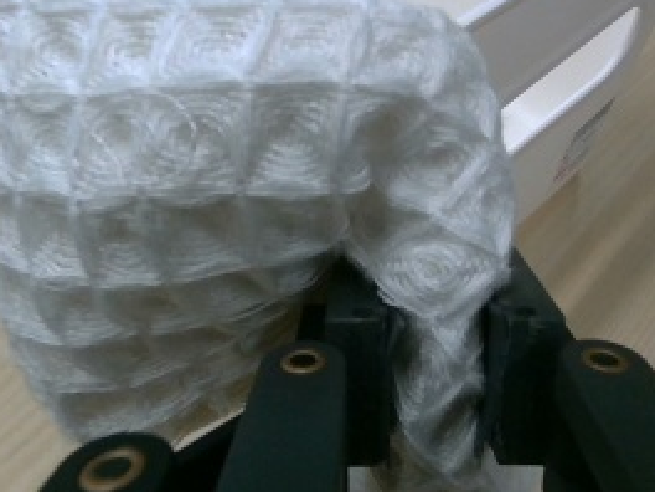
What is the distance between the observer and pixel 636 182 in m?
0.239

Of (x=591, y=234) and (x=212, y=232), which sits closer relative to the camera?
(x=212, y=232)

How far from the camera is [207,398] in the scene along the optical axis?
9.5 centimetres

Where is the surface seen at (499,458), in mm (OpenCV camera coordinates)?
(26, 31, 78)

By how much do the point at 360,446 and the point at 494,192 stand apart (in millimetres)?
43

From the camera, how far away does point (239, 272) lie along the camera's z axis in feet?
0.256

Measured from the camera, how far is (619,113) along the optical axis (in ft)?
0.855

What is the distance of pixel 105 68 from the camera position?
6.8 cm

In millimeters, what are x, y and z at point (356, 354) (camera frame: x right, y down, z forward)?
(4, 15, 77)

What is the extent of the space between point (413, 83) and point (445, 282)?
0.095ft

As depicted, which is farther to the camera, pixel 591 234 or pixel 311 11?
pixel 591 234

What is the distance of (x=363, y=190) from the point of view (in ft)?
0.247

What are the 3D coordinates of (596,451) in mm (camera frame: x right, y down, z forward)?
(29, 22, 56)

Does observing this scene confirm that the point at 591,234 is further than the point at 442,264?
Yes

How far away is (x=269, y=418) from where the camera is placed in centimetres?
6.2

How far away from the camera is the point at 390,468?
0.284ft

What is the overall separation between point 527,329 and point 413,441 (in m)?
0.025

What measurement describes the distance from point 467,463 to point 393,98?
0.189 feet

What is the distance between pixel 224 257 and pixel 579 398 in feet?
0.160

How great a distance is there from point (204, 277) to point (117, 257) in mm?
11

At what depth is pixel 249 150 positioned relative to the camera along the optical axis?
0.069 meters
